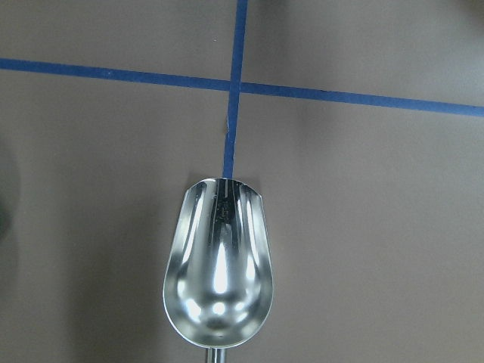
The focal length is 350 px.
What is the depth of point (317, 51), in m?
0.34
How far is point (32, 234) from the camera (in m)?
0.33
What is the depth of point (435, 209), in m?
0.36
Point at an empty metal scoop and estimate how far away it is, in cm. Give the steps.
Pixel: (218, 265)
Opposite edges: (217, 178), (217, 348)
Apparent span = 348 - 178 = 170 px
Actual span ≈ 15.4 cm
Depth = focal length * actual span / apparent span = 350 * 15.4 / 170 = 31.7 cm
